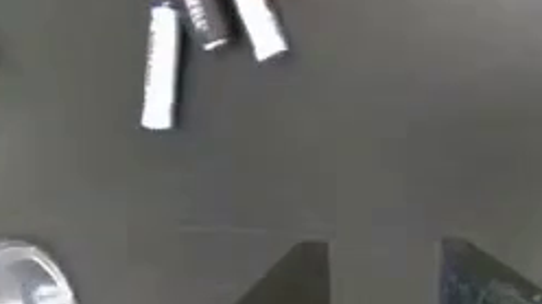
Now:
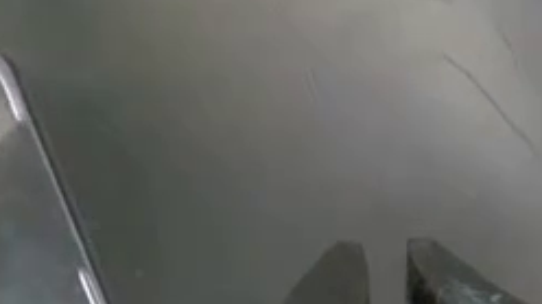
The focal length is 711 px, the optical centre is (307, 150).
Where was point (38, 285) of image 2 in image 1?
out of view
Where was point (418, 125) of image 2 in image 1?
out of view
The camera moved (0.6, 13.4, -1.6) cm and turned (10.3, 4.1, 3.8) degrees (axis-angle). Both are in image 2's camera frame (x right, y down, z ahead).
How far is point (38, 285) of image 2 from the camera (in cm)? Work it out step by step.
Same point in image 1: out of view, so can't triangulate
Depth by eye ≈ 26.2 cm
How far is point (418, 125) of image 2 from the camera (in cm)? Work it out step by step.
Same point in image 1: out of view, so can't triangulate
Depth by eye ≈ 23.7 cm
